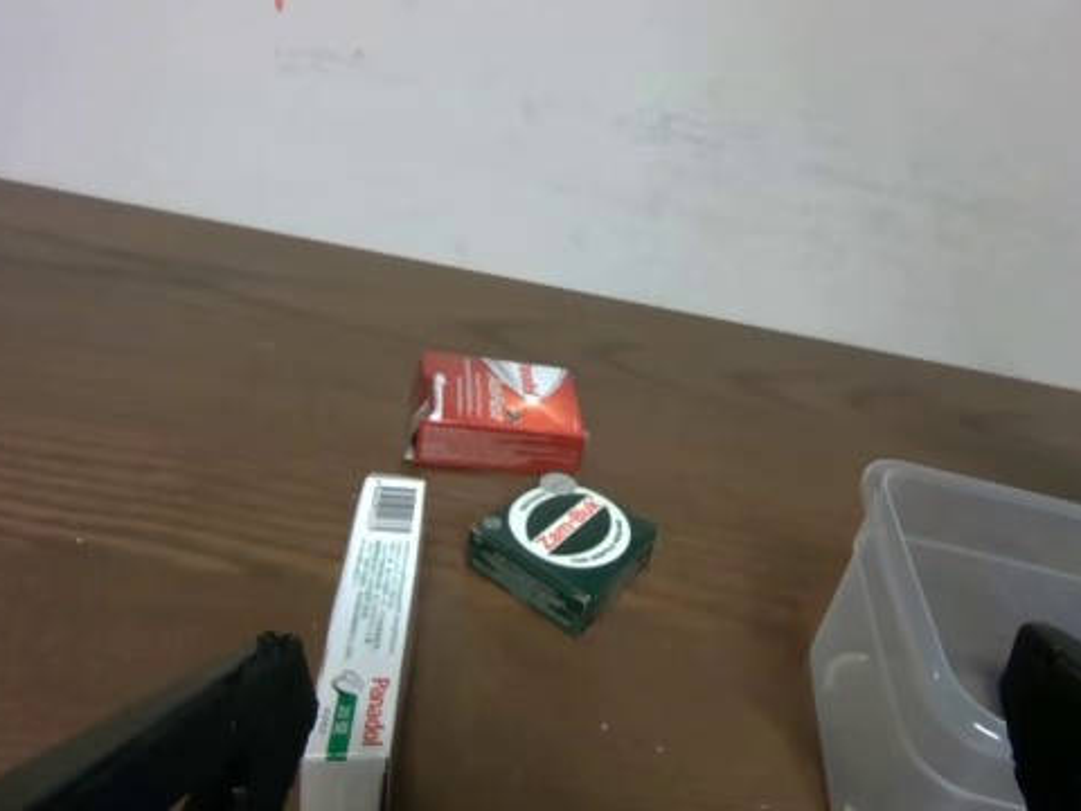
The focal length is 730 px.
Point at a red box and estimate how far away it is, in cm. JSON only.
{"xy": [496, 408], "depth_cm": 38.5}
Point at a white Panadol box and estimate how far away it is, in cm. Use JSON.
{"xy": [368, 643], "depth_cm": 22.6}
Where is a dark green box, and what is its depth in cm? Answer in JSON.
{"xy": [561, 548], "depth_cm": 32.0}
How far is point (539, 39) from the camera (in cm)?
51.2
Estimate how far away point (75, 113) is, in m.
0.519
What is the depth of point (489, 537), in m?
0.319
